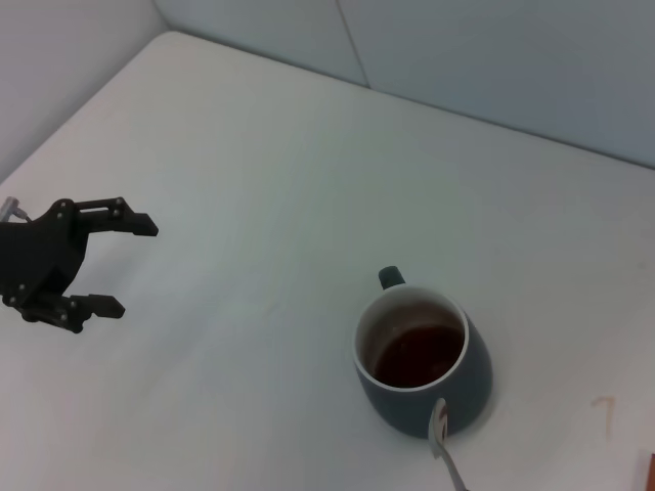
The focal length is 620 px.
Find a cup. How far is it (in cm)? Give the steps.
Location: (405, 307)
Edge pixels: (357, 325), (487, 400)
Size in the image = √((487 − 357)² + (400 − 325)²) = 150 px
True size ≈ 11.0 cm
Depth = focal length × true size ÷ size in the image = 620 × 11.0 ÷ 150 = 45.5 cm
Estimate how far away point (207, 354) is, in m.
0.56
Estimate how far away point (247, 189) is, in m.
0.67
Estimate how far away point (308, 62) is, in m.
0.73
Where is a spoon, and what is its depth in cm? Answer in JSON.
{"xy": [437, 432], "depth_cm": 42.3}
